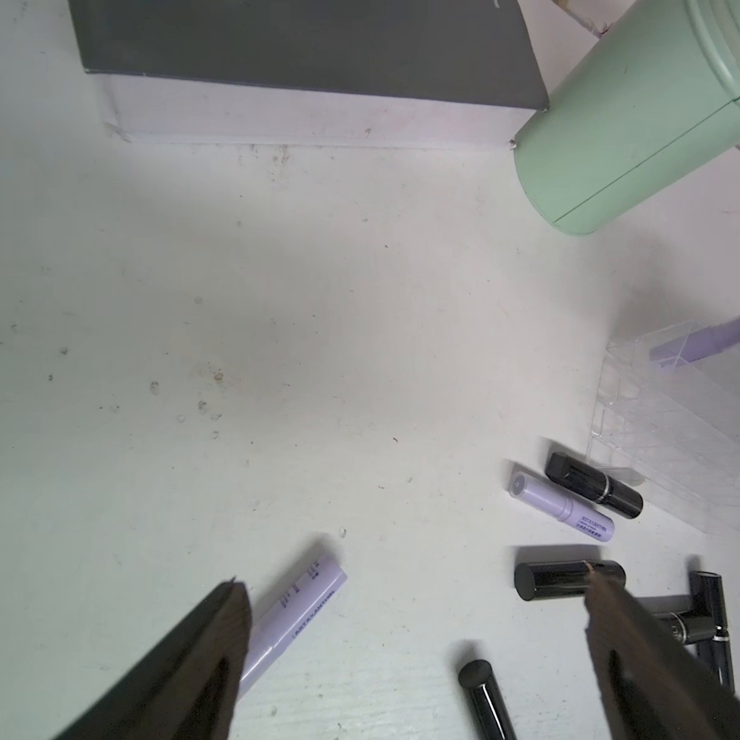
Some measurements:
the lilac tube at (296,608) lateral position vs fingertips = 57 mm left
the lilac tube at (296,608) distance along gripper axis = 61 mm
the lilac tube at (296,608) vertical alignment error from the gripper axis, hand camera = 92 mm down
